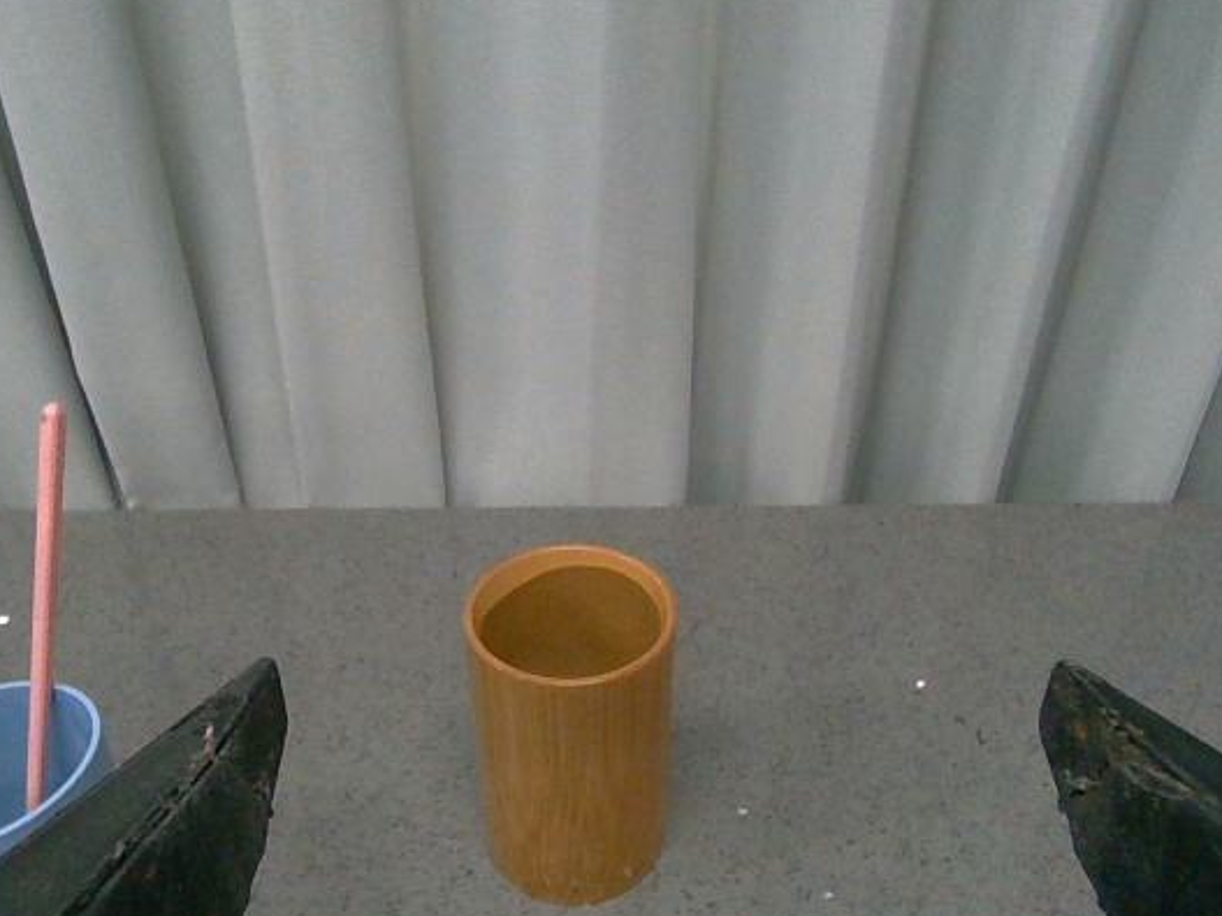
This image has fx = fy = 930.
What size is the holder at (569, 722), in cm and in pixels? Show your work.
Actual size ≈ 15.0 cm
Opposite edges: (571, 543), (571, 905)
Size in the image = 905 - 543 = 362 px
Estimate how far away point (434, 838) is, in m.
0.41
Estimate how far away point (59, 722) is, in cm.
32.0
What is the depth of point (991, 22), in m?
0.52
